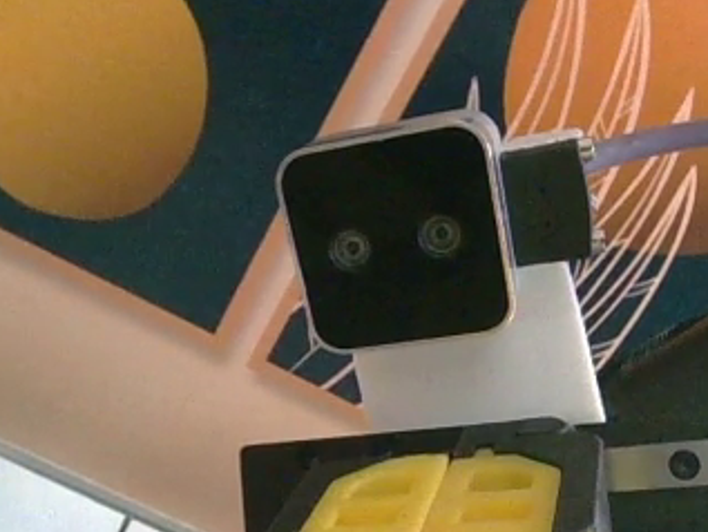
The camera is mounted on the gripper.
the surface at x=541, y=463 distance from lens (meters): 0.144
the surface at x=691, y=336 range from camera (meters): 0.253
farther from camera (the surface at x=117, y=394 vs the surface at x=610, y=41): surface at x=117, y=394
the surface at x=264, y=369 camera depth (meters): 0.646
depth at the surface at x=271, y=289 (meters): 0.631
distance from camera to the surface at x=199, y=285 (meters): 0.632
